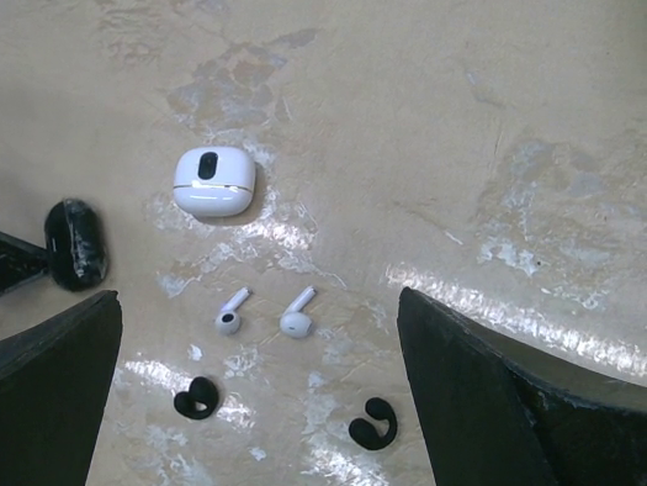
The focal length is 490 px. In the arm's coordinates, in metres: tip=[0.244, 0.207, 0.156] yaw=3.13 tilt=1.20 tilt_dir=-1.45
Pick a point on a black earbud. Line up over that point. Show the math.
Black earbud: at (364, 432)
Spot straight below the gripper: (339, 342)
Offset right in the image ≈ 0.013 m
Offset up in the image ≈ -0.047 m
Image right, in the arm's axes = (cos(yaw), sin(yaw)) = (cos(3.13), sin(3.13)) = (-1.000, 0.012)
Image up, in the arm's axes = (-sin(yaw), cos(yaw)) = (-0.012, -1.000)
Move = offset right · image right + offset up · image up = 0.013 · (-1.000, 0.012) + (-0.047) · (-0.012, -1.000) = (-0.012, 0.047) m
New position = tip + move = (0.244, 0.207) + (-0.012, 0.047) = (0.232, 0.254) m
Distance to move = √((-0.012)² + 0.047²) = 0.049 m
Lined up before moving (within 0.02 m)? 0.049 ≥ 0.02, so no
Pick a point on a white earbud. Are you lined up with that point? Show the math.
White earbud: at (295, 323)
Spot straight below the gripper: (339, 342)
Offset right in the image ≈ -0.022 m
Offset up in the image ≈ 0.011 m
Image right, in the arm's axes = (cos(yaw), sin(yaw)) = (cos(3.13), sin(3.13)) = (-1.000, 0.012)
Image up, in the arm's axes = (-sin(yaw), cos(yaw)) = (-0.012, -1.000)
Move = offset right · image right + offset up · image up = -0.022 · (-1.000, 0.012) + 0.011 · (-0.012, -1.000) = (0.022, -0.011) m
New position = tip + move = (0.244, 0.207) + (0.022, -0.011) = (0.266, 0.196) m
Distance to move = √(0.022² + (-0.011)²) = 0.025 m
Lined up (within 0.02 m)? 0.025 ≥ 0.02, so no
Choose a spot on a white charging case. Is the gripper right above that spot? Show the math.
White charging case: at (216, 175)
Spot straight below the gripper: (339, 342)
Offset right in the image ≈ -0.066 m
Offset up in the image ≈ 0.101 m
Image right, in the arm's axes = (cos(yaw), sin(yaw)) = (cos(3.13), sin(3.13)) = (-1.000, 0.012)
Image up, in the arm's axes = (-sin(yaw), cos(yaw)) = (-0.012, -1.000)
Move = offset right · image right + offset up · image up = -0.066 · (-1.000, 0.012) + 0.101 · (-0.012, -1.000) = (0.065, -0.102) m
New position = tip + move = (0.244, 0.207) + (0.065, -0.102) = (0.309, 0.105) m
Distance to move = √(0.065² + (-0.102)²) = 0.121 m
Lined up (within 0.02 m)? 0.121 ≥ 0.02, so no
